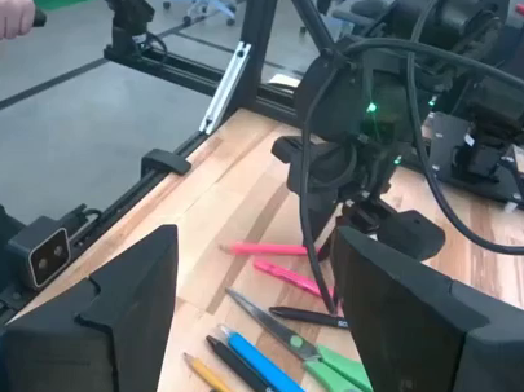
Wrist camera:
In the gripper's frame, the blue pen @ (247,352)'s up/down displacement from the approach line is 20.4 cm down.
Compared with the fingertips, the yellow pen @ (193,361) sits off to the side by 2.9 cm left.
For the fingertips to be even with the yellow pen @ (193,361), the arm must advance 16.7 cm.
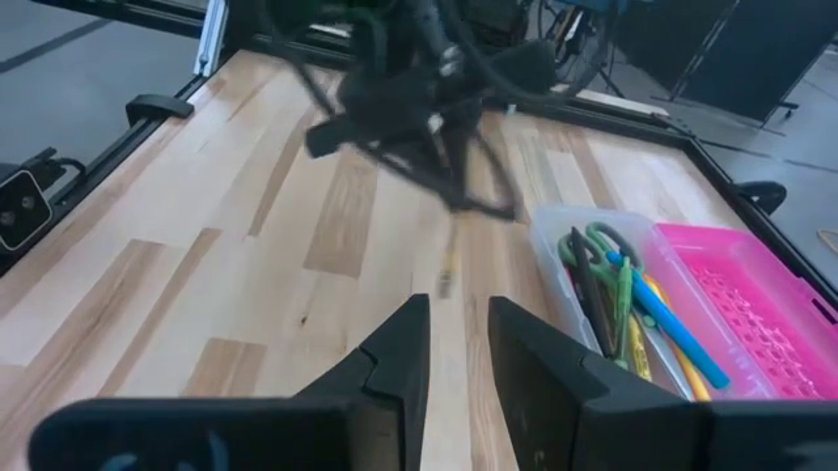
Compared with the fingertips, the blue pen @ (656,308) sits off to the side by 18.8 cm right.
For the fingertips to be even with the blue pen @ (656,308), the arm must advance 21.7 cm.
